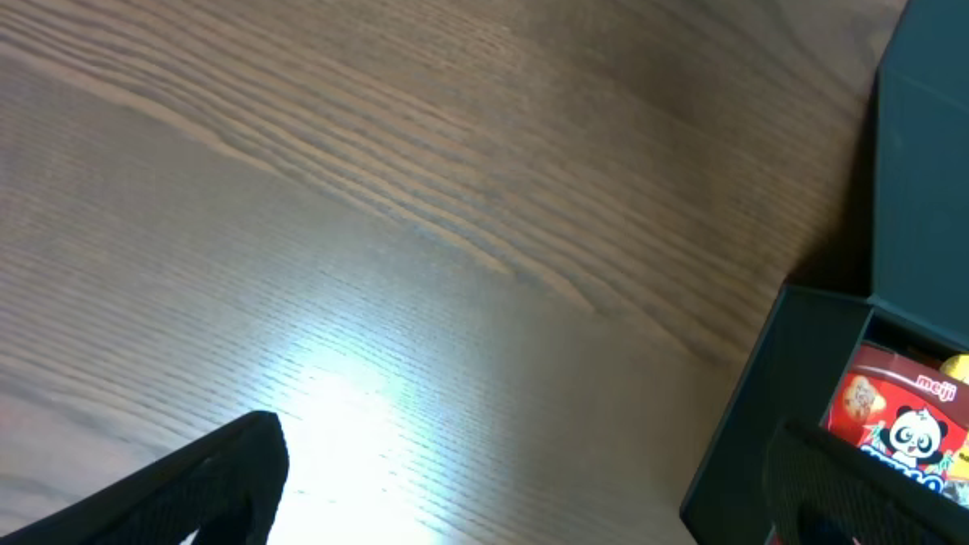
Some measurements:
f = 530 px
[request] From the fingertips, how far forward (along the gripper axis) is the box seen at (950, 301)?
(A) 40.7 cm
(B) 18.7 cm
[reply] B
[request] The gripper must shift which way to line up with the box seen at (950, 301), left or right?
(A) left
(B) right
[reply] B
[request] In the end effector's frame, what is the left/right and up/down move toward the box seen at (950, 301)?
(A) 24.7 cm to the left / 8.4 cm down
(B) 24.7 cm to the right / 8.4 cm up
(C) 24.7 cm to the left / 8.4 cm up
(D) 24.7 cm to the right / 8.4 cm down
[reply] D
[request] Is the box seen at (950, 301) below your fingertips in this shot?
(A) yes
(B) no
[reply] B
